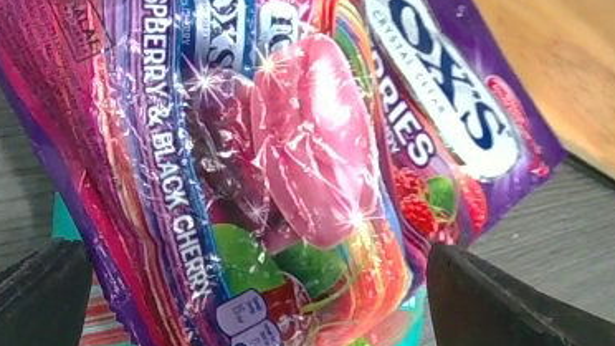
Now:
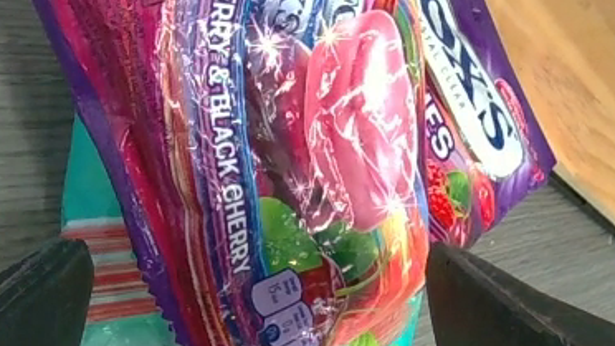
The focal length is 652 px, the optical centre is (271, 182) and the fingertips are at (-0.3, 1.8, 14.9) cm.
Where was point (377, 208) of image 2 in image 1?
[340, 223]
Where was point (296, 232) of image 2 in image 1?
[256, 254]
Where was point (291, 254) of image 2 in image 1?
[253, 275]
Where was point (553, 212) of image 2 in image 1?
[584, 198]
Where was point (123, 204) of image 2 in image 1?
[86, 240]
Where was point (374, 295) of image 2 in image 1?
[347, 308]
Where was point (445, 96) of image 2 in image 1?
[422, 102]
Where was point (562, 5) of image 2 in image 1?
out of view
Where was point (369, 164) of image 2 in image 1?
[326, 183]
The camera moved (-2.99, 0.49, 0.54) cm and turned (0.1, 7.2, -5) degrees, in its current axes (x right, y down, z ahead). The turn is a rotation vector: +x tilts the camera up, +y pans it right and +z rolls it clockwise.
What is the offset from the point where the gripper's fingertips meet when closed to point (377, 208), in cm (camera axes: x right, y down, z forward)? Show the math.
Same point in image 1: (340, 223)
Lens distortion: small
With the camera's turn undone = (340, 223) rotated by (-0.1, -7.2, 5) degrees = (254, 226)
Shift in x = 254 - 377 = -123 px
Pixels from centre = 254 - 271 = -17 px
Depth = (focal length · move right - pixels from centre · move ahead) / shift = (652 · (-2.99) - (-17) · 0.54) / (-123) = (-1949.48 - (-9.18)) / (-123) = -1940.3 / (-123) = 15.8 cm
Right of the camera = (x - centre x) · depth / focal length = (377 - 271) · 15.8 / 652 = 2.6 cm
Down from the camera = (y - centre y) · depth / focal length = (208 - 182) · 15.8 / 652 = 0.6 cm
From the fingertips = (right, down, depth) - fingertips = (2.6, 0.6, 15.8) - (-0.3, 1.8, 14.9) = (2.9, -1.2, 0.9) cm
Would the fingertips close on that exact spot? maybe
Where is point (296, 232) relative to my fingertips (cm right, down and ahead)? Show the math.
Same point in image 1: (256, 254)
Lens distortion: small
With the camera's turn undone = (256, 254) rotated by (-0.1, -7.2, 5) degrees = (167, 251)
Shift in x = 167 - 296 = -129 px
Pixels from centre = 167 - 271 = -104 px
Depth = (focal length · move right - pixels from centre · move ahead) / shift = (652 · (-2.99) - (-104) · 0.54) / (-129) = (-1949.48 - (-56.16)) / (-129) = -1893.32 / (-129) = 14.7 cm
Right of the camera = (x - centre x) · depth / focal length = (296 - 271) · 14.7 / 652 = 0.6 cm
Down from the camera = (y - centre y) · depth / focal length = (232 - 182) · 14.7 / 652 = 1.1 cm
From the fingertips = (right, down, depth) - fingertips = (0.6, 1.1, 14.7) - (-0.3, 1.8, 14.9) = (0.9, -0.7, -0.2) cm
Would the fingertips close on that exact spot? yes
